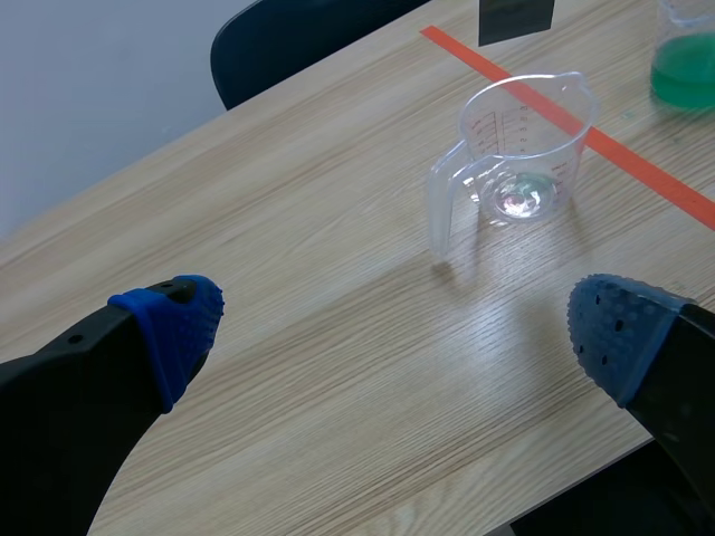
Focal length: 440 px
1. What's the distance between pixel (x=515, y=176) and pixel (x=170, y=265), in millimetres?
Approx. 358 mm
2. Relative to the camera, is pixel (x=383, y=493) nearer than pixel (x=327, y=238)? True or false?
True
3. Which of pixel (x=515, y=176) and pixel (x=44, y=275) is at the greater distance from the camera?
Pixel (x=44, y=275)
